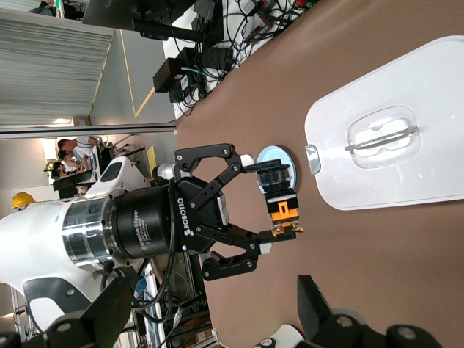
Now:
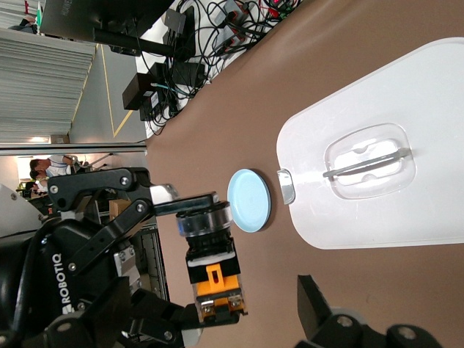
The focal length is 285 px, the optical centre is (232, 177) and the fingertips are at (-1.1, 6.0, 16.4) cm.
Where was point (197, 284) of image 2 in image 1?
[272, 213]
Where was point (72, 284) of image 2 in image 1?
[190, 216]
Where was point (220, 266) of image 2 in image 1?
[286, 202]
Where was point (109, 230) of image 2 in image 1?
[217, 182]
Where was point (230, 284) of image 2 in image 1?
[292, 214]
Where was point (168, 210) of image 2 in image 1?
[253, 169]
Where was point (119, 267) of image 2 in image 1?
[220, 206]
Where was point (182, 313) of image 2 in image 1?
[258, 235]
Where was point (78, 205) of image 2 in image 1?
[191, 168]
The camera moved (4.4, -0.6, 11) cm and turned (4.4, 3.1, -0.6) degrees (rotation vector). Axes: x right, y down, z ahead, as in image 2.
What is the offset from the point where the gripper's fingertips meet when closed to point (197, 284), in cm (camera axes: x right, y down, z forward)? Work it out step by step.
Match in image 1: (272, 213)
Lens distortion: small
Corrected for the turn = (272, 213) rotated by (-4.4, -3.1, 0.6) degrees = (256, 236)
Parallax in x = 256 − 197 = 59 px
Pixels from centre = 256 − 232 = 24 px
Depth = (focal length × move right − pixels from centre × move ahead) / parallax = (285 × 4.4 − 24 × 11) / 59 = (1254 − 264) / 59 = 990 / 59 = 16.8 cm
Right of the camera = (x − centre x) × depth / focal length = (197 − 232) × 16.8 / 285 = -2.1 cm
Down from the camera = (y − centre y) × depth / focal length = (284 − 177) × 16.8 / 285 = 6.3 cm
From the fingertips = (right, down, depth) − fingertips = (-2.1, 6.3, 16.8) − (-1.1, 6.0, 16.4) = (-1.0, 0.3, 0.4) cm
Would the fingertips close on that exact spot? yes
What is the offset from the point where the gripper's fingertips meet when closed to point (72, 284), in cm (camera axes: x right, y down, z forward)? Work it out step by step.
Match in image 1: (190, 216)
Lens distortion: small
Corrected for the turn = (190, 216) rotated by (-4.4, -3.1, 0.6) degrees = (173, 239)
Parallax in x = 173 − 72 = 101 px
Pixels from centre = 173 − 232 = -59 px
Depth = (focal length × move right − pixels from centre × move ahead) / parallax = (285 × 4.4 − (-59) × 11) / 101 = (1254 − (-649)) / 101 = 1903 / 101 = 18.8 cm
Right of the camera ≈ -10.7 cm
Down from the camera ≈ 7.1 cm
From the fingertips = (right, down, depth) − fingertips = (-10.7, 7.1, 18.8) − (-1.1, 6.0, 16.4) = (-9.6, 1.1, 2.4) cm
Would the fingertips close on that exact spot? no
